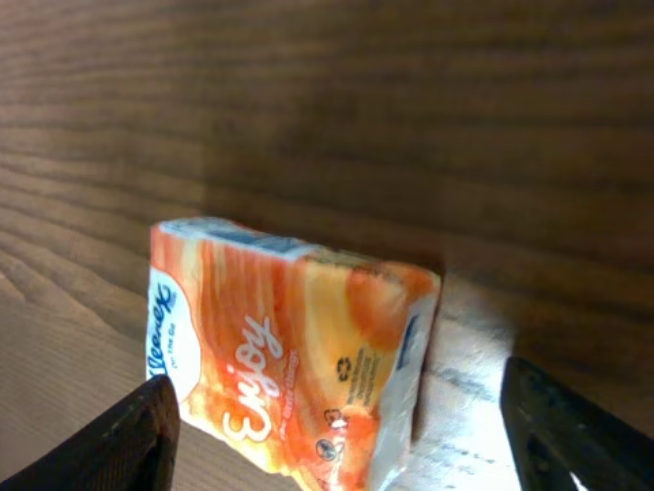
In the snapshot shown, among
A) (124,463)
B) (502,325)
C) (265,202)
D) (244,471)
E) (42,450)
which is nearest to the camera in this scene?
(124,463)

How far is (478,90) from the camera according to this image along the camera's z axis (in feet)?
0.304

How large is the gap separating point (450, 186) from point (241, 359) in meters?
0.061

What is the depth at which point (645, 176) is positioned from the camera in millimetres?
80

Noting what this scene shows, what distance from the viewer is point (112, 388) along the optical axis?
7.47 inches

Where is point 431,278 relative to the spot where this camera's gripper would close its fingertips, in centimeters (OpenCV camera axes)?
(2.3, -2.7, 0.1)

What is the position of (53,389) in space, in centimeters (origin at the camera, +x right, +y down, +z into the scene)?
(-13.7, 7.2, 22.1)

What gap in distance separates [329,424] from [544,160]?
68 millimetres

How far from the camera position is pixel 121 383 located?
7.30 inches

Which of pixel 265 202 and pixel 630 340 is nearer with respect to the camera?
pixel 630 340

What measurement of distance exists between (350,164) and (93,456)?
0.264 ft

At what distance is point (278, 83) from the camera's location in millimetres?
120

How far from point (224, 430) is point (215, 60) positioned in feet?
0.336

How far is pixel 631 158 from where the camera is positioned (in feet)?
0.263

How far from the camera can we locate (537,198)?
0.295ft

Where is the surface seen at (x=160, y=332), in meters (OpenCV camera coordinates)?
(-0.043, 0.022, 0.114)

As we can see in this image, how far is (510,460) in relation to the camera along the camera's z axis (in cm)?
10.1

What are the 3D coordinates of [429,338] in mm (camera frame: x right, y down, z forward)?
(25, 22, 106)

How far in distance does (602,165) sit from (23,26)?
22.1cm

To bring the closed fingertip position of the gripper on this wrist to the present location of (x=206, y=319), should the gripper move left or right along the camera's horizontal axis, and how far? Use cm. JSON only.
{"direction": "left", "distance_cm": 2.8}

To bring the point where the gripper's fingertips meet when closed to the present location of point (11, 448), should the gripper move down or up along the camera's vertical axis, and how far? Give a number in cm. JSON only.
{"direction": "down", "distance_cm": 8.6}

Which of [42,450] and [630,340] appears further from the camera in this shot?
[42,450]

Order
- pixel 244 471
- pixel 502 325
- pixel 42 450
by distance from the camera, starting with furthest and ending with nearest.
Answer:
pixel 42 450
pixel 244 471
pixel 502 325

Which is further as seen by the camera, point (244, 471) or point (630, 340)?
point (244, 471)

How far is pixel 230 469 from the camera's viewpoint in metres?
0.156

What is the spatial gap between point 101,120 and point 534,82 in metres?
0.149

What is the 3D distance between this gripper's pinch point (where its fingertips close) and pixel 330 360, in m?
0.015
